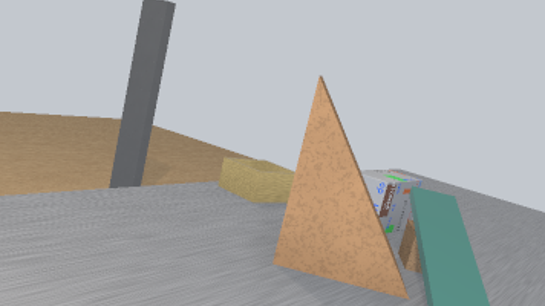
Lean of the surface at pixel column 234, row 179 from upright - 0 degrees
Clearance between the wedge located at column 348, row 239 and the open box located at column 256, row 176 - 7.8 centimetres
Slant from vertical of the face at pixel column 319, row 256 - 0 degrees
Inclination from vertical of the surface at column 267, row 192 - 0 degrees
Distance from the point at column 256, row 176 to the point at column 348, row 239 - 24.7 centimetres
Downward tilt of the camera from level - 8 degrees
